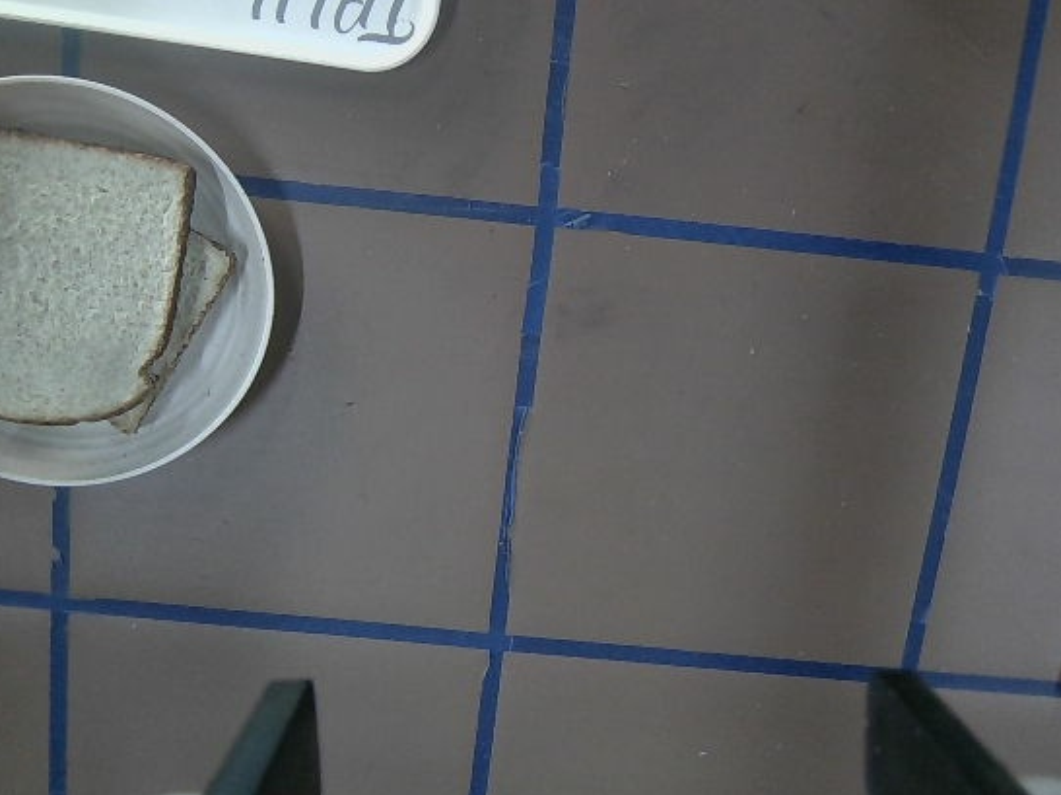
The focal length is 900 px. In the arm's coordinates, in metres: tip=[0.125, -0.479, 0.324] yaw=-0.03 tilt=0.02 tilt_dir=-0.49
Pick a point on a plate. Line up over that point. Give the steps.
Plate: at (80, 455)
Where the gripper would land: (532, 404)
Gap right in the picture ~ -0.237 m
Gap up in the picture ~ -0.019 m
Picture right, in the arm's axes = (cos(yaw), sin(yaw)) = (cos(-0.03), sin(-0.03)) = (1.000, -0.030)
Picture up, in the arm's axes = (-sin(yaw), cos(yaw)) = (0.030, 1.000)
Move = gap right * picture right + gap up * picture up = -0.237 * (1.000, -0.030) + (-0.019) * (0.030, 1.000) = (-0.238, -0.012) m
Target = tip + move = (0.125, -0.479) + (-0.238, -0.012) = (-0.113, -0.491) m
Distance to move = sqrt((-0.238)**2 + (-0.012)**2) = 0.238 m
Already lined up (within 0.02 m)? 0.238 >= 0.02, so no
